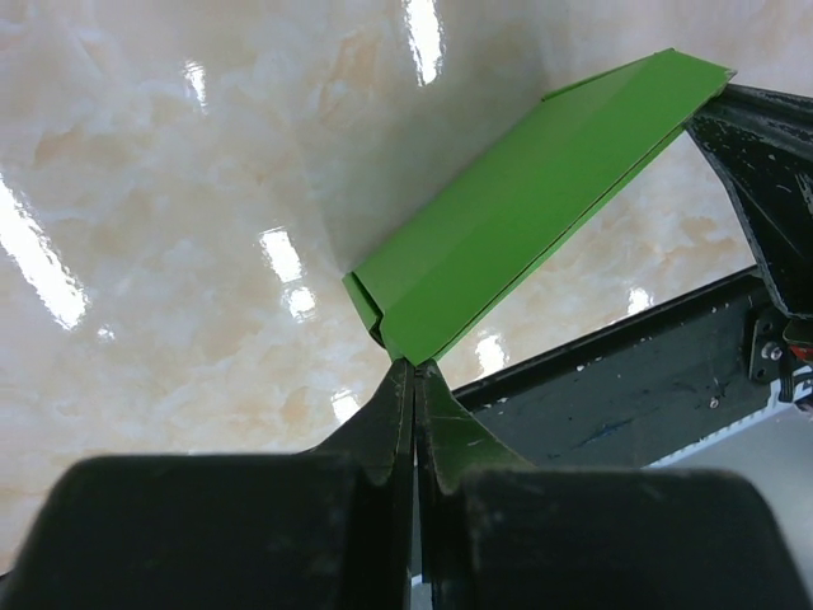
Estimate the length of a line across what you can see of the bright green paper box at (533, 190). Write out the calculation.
Physical size ≈ 13.3 cm
Edges: (372, 335), (685, 55)
Size in the image = sqrt((685 - 372)^2 + (335 - 55)^2) = 420 px
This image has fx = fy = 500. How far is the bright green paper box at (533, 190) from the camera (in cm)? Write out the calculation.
Distance = focal length * physical size / size in the image = 500 * 13.3 / 420 = 15.8 cm
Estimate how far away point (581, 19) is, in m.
0.218
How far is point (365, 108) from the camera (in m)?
0.207
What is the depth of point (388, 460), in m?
0.075
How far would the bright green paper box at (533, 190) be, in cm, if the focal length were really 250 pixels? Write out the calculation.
Distance = focal length * physical size / size in the image = 250 * 13.3 / 420 = 7.9 cm
